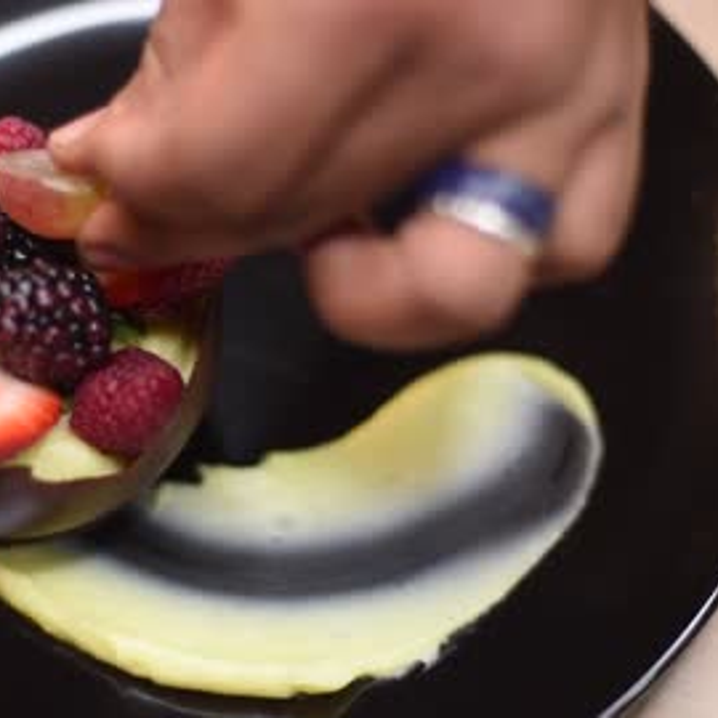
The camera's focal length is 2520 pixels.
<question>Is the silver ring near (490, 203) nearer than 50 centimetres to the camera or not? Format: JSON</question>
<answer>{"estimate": true}</answer>
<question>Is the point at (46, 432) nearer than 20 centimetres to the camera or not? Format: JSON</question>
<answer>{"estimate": false}</answer>
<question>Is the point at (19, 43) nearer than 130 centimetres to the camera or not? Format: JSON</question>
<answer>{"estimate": true}</answer>
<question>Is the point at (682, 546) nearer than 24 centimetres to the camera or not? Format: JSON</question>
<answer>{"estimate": false}</answer>
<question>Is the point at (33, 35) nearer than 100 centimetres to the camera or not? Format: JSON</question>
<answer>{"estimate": true}</answer>
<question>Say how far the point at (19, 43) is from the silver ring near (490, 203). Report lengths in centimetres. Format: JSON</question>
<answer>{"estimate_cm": 22.3}</answer>
